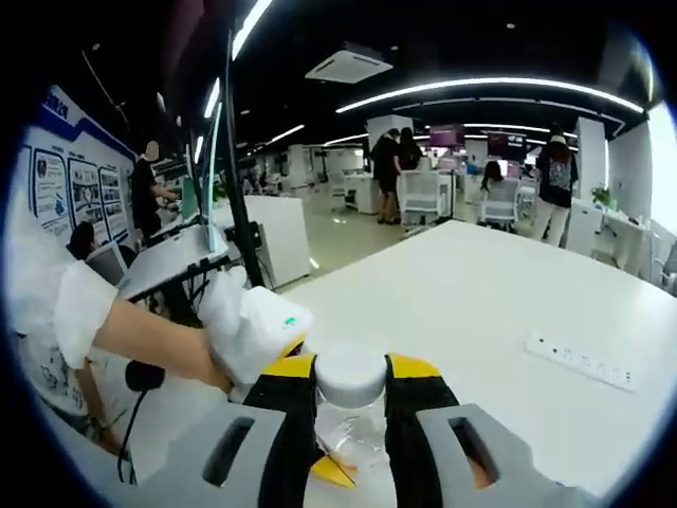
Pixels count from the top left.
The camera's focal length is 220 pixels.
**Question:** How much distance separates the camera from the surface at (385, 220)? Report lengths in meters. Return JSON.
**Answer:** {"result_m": 3.56}

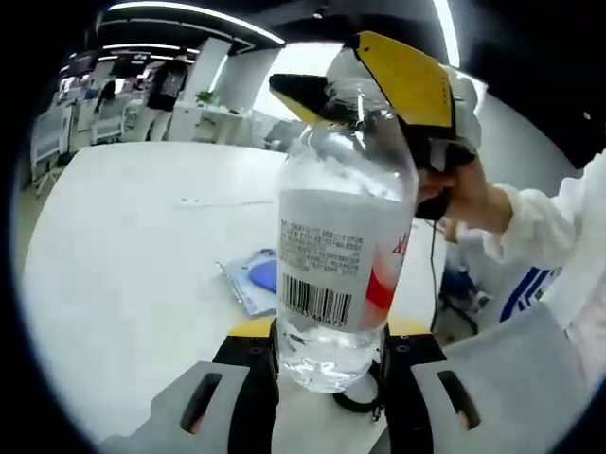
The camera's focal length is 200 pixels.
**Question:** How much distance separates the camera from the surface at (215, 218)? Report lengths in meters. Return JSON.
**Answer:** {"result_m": 0.41}

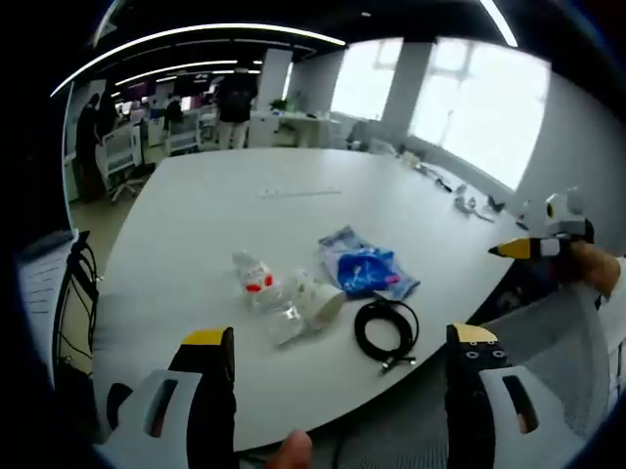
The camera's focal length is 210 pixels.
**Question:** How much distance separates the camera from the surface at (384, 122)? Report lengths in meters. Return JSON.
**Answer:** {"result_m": 2.85}

